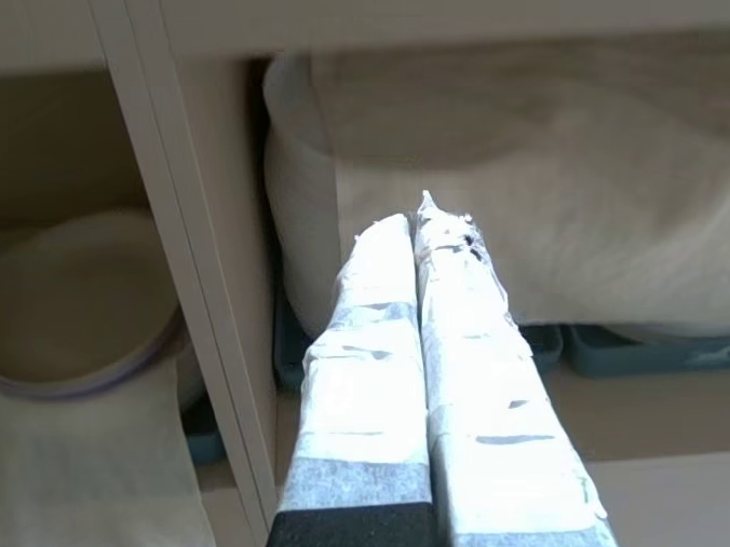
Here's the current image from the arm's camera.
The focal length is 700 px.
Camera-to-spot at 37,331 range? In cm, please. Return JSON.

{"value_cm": 59.5}

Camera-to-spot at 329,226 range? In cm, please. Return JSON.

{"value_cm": 50.8}

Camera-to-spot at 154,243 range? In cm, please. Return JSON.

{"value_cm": 64.1}

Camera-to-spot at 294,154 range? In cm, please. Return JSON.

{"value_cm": 50.0}

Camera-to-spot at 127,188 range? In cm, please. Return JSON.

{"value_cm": 75.6}

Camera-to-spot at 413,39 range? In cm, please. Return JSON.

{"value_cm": 30.1}

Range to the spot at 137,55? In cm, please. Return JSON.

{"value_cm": 30.1}

